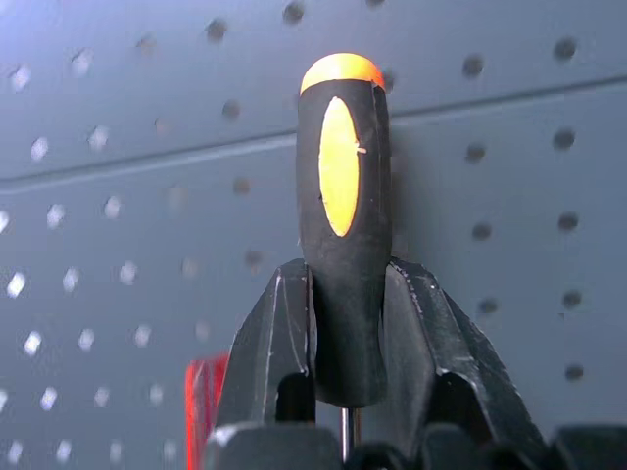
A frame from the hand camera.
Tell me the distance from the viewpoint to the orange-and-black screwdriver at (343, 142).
~3.5 inches
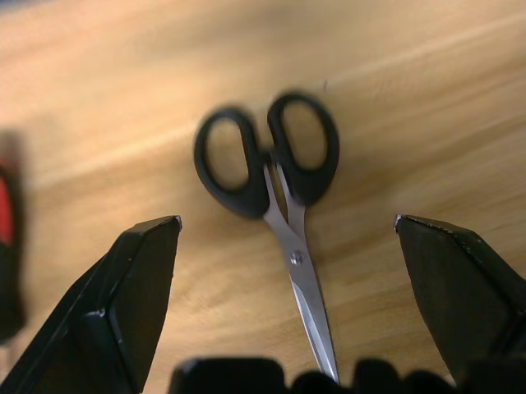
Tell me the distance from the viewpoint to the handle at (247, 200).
~6.3 inches
